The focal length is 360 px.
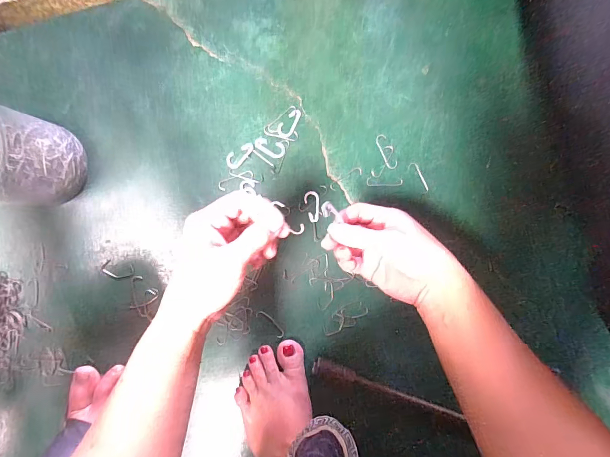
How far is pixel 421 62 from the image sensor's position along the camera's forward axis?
0.430m

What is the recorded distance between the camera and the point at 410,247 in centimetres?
31.6

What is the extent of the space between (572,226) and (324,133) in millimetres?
285

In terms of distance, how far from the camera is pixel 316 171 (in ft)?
1.421

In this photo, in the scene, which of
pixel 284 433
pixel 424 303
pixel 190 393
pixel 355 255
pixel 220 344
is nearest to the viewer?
pixel 190 393

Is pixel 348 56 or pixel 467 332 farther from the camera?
pixel 348 56

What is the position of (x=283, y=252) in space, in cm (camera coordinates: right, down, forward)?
(-2.6, 2.9, 43.3)

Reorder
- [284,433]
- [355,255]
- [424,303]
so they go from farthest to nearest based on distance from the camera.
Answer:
[284,433]
[355,255]
[424,303]

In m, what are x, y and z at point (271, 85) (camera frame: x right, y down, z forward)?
(-0.040, -0.172, 0.429)

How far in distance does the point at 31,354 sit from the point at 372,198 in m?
0.458

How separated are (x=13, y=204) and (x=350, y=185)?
1.311ft

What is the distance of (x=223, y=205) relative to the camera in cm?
28.6

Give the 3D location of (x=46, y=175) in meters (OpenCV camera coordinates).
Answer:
(-0.287, -0.059, 0.396)

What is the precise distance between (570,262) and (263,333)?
35.1 cm

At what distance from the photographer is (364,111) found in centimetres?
43.0

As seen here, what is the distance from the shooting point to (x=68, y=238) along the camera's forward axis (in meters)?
0.432

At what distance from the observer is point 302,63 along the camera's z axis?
1.412 ft

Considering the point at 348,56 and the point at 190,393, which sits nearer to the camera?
the point at 190,393

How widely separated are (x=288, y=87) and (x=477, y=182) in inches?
10.08

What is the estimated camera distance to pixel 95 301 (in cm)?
43.2

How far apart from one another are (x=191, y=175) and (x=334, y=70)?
8.43 inches

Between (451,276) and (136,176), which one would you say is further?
(136,176)

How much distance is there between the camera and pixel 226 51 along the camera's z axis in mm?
428
